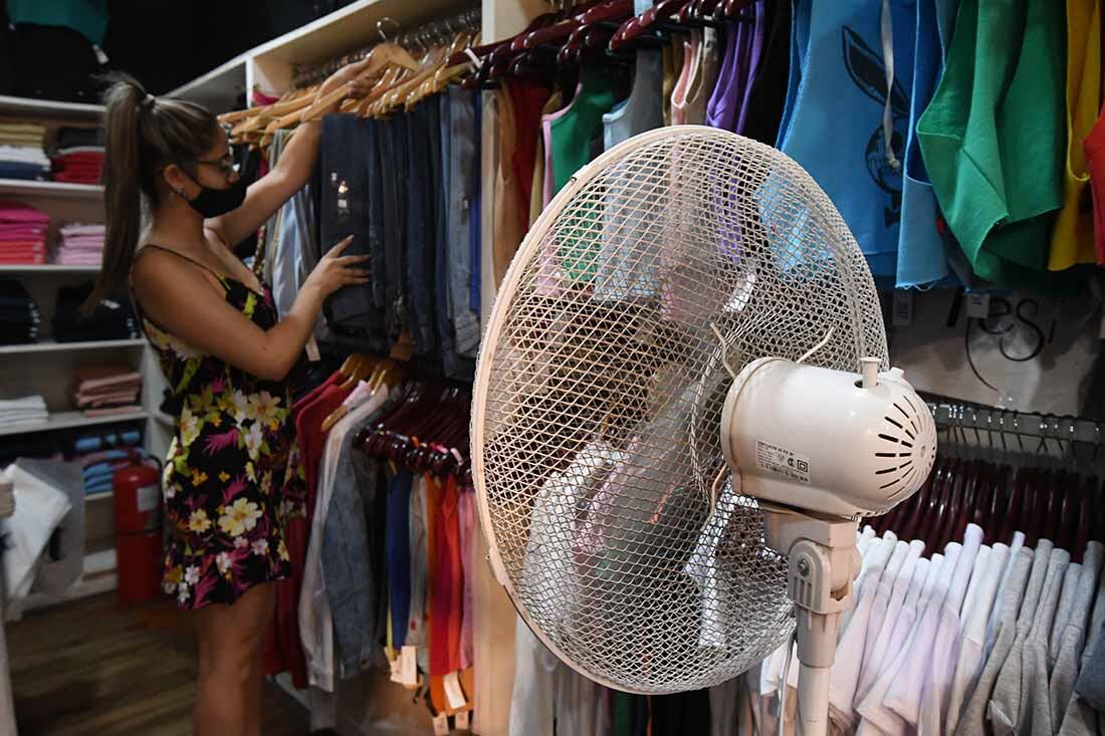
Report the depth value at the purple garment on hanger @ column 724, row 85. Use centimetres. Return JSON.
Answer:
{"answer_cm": 136.6}
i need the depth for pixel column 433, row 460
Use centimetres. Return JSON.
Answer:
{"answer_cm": 184.1}
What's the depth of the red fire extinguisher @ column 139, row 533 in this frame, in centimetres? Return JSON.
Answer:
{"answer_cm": 318.8}
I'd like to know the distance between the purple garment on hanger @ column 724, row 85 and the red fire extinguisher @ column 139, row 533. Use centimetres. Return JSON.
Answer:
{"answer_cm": 257.1}
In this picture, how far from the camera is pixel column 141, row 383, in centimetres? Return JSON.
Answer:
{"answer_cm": 346.1}
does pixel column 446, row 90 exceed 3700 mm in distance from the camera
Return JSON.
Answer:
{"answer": false}
